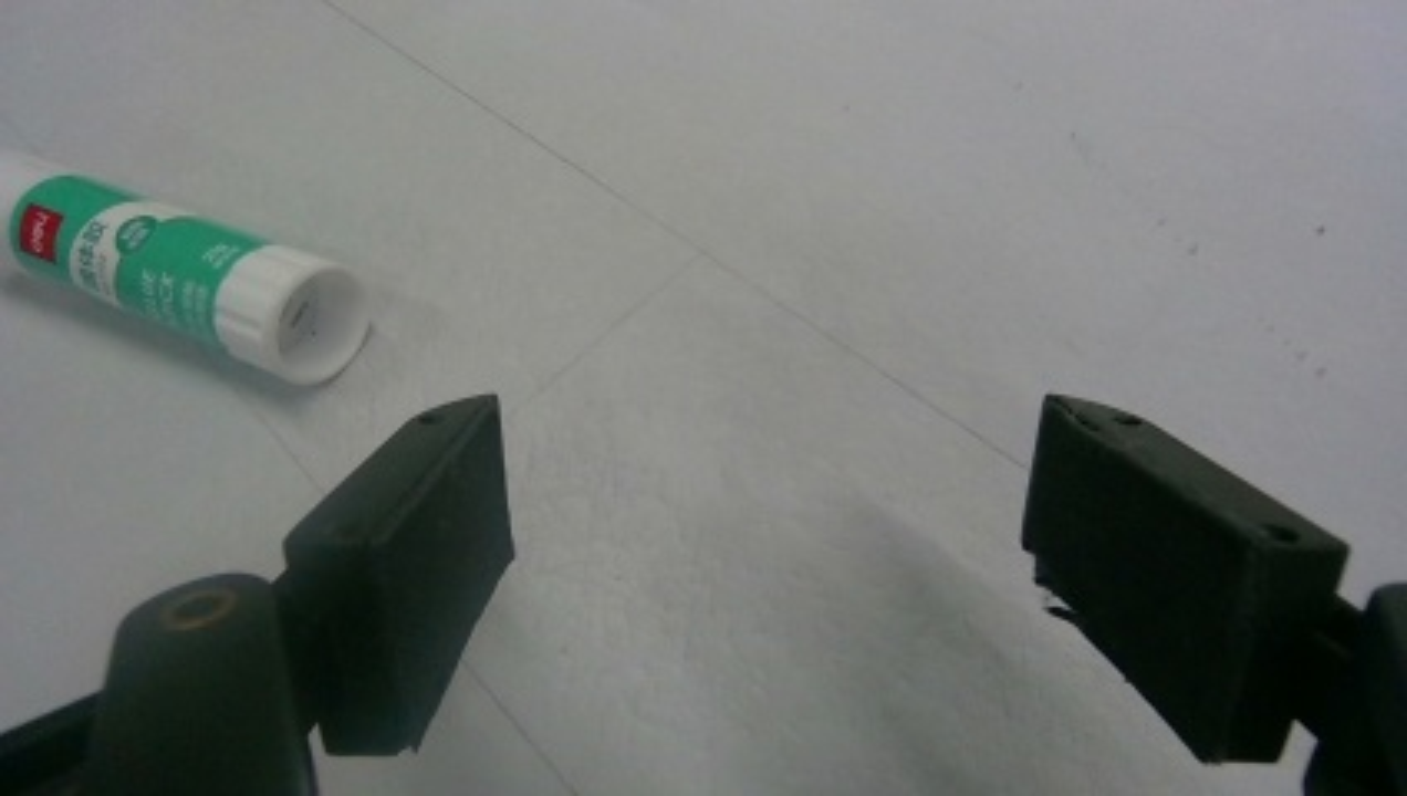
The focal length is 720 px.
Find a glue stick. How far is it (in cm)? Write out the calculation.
Pixel: (230, 290)
Opposite edges: (152, 319), (193, 217)
Apparent span = sqrt((193 - 152)**2 + (319 - 217)**2) = 110 px
Real span ~ 2.2 cm
Depth = focal length * real span / apparent span = 720 * 2.2 / 110 = 14.4 cm
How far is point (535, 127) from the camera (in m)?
0.192
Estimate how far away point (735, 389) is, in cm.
15.0
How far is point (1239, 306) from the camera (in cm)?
15.8
